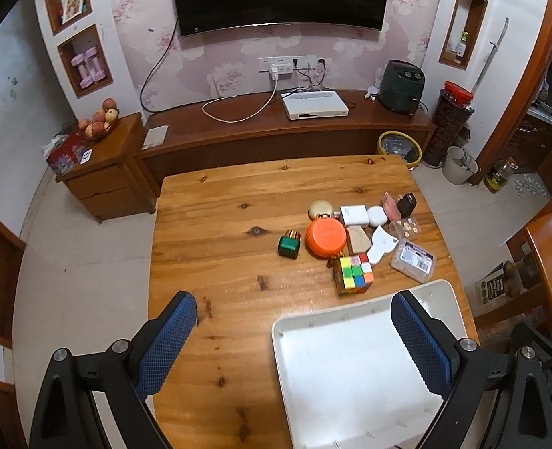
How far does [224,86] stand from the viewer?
1.254 meters

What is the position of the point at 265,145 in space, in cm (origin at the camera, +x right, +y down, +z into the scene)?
(-5.4, -40.3, 122.3)

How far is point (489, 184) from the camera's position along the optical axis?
1336 millimetres

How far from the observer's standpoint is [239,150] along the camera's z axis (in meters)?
1.223

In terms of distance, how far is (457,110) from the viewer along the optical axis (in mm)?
1039

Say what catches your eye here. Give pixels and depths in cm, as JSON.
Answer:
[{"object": "wooden table", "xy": [219, 213], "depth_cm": 52.2}]

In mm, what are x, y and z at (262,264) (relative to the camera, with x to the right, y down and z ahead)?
(-25, 76, 459)

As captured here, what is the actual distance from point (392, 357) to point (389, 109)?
135.8 centimetres

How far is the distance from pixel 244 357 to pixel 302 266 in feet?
0.647

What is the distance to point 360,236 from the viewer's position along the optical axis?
457 millimetres

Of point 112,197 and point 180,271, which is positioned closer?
point 180,271

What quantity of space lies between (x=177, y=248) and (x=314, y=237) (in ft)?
0.906

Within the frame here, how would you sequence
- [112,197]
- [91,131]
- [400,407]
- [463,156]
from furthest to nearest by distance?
[463,156] → [112,197] → [91,131] → [400,407]

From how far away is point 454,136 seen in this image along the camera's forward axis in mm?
1228

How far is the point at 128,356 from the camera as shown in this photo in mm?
66

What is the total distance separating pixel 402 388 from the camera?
317mm

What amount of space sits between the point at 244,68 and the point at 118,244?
1227 millimetres

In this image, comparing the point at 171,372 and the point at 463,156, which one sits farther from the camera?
the point at 463,156
